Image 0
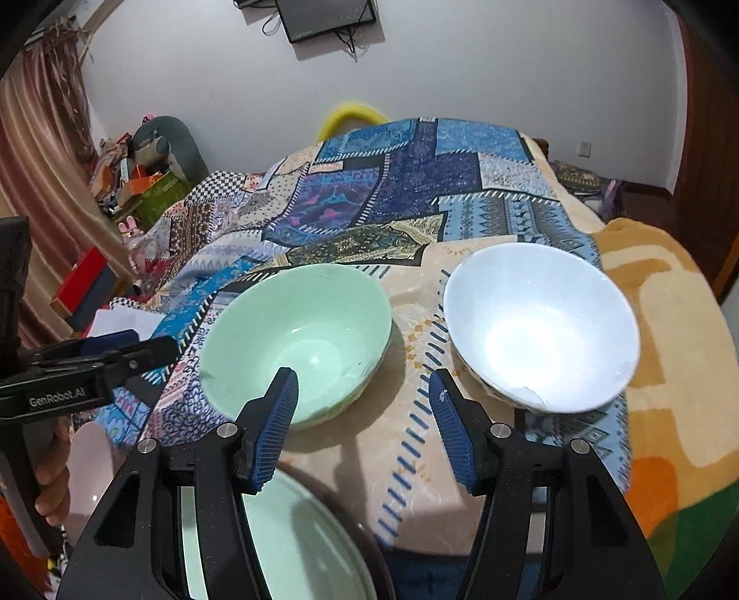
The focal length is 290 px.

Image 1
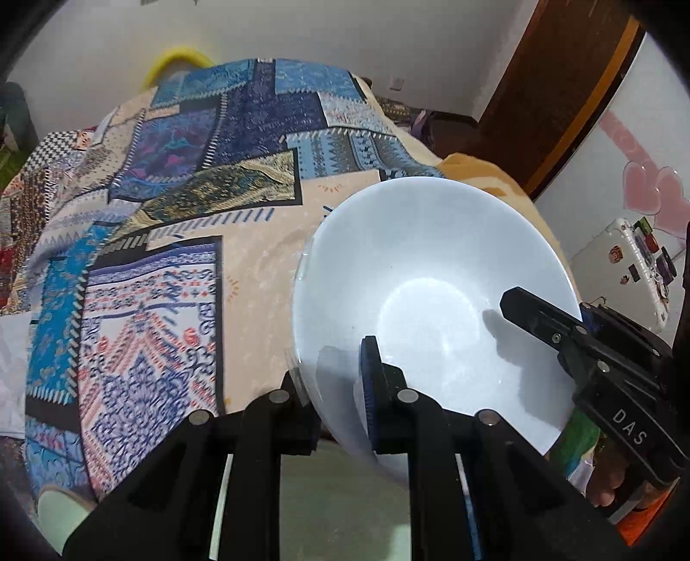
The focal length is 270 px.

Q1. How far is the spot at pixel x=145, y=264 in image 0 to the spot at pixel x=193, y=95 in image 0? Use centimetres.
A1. 105.2 cm

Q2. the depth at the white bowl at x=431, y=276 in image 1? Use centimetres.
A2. 14.3 cm

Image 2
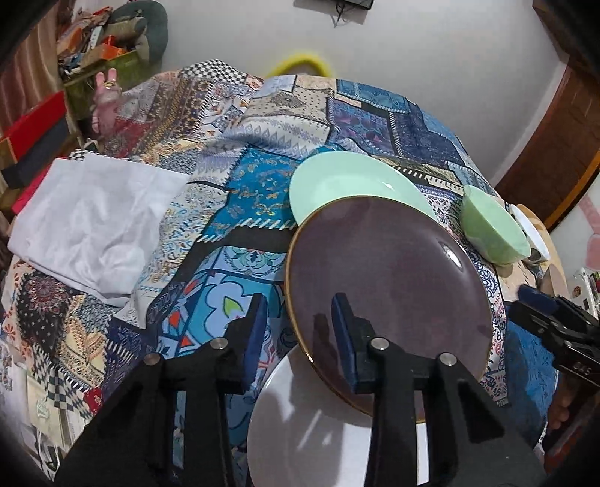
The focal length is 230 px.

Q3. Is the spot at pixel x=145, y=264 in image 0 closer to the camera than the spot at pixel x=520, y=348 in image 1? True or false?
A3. false

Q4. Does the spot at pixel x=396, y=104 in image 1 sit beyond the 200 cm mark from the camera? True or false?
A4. false

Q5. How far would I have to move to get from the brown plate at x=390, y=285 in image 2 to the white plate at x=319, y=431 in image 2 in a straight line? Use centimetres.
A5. 12.0 cm

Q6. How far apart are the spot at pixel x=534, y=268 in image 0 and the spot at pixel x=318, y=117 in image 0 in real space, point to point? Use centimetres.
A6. 137.9 cm

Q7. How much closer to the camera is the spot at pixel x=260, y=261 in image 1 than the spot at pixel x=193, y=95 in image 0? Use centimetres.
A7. 82.0 cm

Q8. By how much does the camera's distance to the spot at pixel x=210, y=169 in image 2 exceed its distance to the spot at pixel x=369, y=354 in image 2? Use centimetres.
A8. 30.1 cm

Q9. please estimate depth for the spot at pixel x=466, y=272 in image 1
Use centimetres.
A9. 14.4 cm

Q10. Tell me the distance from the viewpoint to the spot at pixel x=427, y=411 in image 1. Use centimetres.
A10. 6.5 cm

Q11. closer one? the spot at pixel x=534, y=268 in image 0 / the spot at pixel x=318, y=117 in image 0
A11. the spot at pixel x=534, y=268 in image 0

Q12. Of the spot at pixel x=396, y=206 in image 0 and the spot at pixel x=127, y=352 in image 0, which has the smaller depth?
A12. the spot at pixel x=127, y=352 in image 0

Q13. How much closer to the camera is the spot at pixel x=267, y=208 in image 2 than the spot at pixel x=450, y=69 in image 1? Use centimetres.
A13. 105.0 cm

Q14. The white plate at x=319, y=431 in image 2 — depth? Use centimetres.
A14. 11.2 cm

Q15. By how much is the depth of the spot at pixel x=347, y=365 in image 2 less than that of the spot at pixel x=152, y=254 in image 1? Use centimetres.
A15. 12.6 cm

